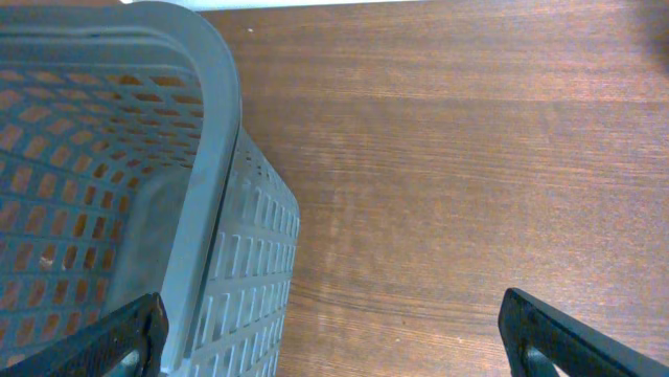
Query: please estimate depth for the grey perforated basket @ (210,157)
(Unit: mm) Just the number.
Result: 152
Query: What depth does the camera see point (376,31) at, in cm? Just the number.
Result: 47.4
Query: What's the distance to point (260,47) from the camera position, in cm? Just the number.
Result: 50.8
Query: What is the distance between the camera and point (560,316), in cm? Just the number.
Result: 7.7
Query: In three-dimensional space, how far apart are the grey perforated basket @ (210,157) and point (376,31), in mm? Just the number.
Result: 399
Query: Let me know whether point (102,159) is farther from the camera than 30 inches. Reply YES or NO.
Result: NO.
